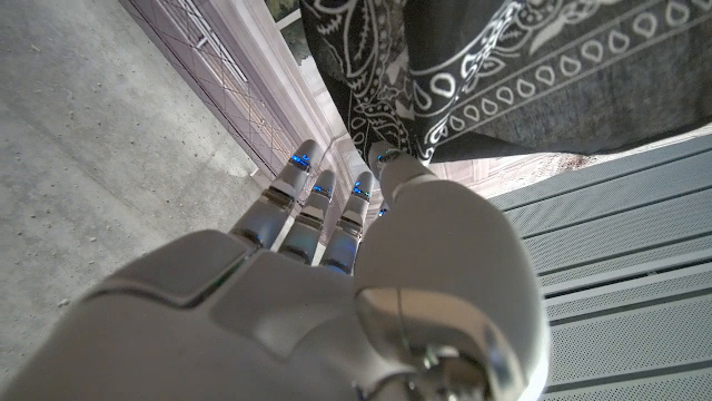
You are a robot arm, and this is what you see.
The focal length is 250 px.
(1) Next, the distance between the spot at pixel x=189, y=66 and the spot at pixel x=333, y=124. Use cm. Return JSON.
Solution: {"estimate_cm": 28.3}
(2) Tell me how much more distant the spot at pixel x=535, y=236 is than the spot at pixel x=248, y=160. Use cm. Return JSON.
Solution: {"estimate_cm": 50.0}
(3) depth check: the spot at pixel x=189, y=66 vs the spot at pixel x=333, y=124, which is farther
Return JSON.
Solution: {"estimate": "spot at pixel x=333, y=124"}
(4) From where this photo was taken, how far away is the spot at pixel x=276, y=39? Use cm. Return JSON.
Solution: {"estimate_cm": 45.2}
